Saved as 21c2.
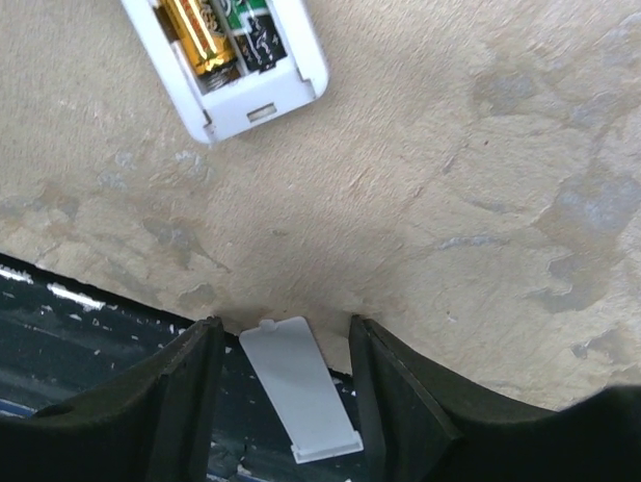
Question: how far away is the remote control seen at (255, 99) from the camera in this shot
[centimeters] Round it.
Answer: approx. 10 centimeters

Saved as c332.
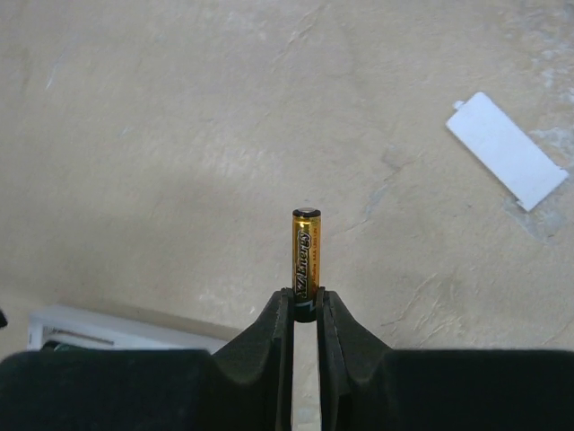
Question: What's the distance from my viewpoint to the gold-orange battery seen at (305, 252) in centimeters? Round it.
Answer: approx. 14 centimeters

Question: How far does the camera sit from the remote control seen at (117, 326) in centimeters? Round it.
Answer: approx. 23 centimeters

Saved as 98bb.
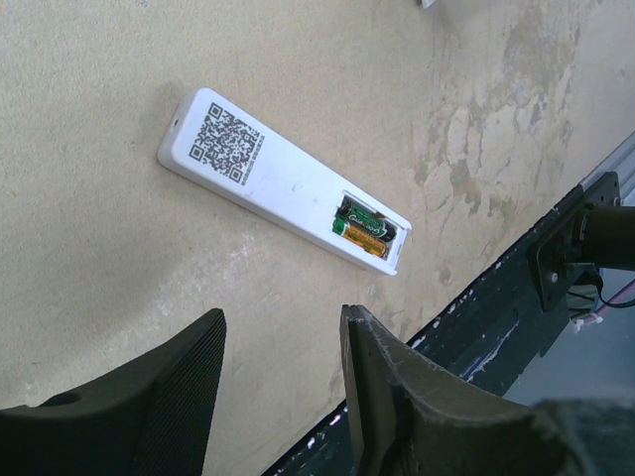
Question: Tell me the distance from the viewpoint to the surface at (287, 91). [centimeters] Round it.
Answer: approx. 22 centimeters

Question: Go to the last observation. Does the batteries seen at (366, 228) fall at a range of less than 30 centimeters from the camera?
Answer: yes

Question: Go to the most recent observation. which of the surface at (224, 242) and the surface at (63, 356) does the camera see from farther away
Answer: the surface at (224, 242)

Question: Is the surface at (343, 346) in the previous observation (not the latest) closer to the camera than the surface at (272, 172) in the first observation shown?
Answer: yes

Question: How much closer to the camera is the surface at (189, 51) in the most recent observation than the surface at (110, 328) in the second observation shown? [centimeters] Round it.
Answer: 3 centimeters

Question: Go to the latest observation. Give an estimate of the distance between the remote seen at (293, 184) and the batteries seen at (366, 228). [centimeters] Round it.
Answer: approx. 6 centimeters

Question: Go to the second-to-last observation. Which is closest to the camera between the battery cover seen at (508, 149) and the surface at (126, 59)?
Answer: the battery cover seen at (508, 149)

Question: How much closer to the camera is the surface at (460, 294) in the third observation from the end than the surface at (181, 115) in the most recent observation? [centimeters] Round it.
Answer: 3 centimeters

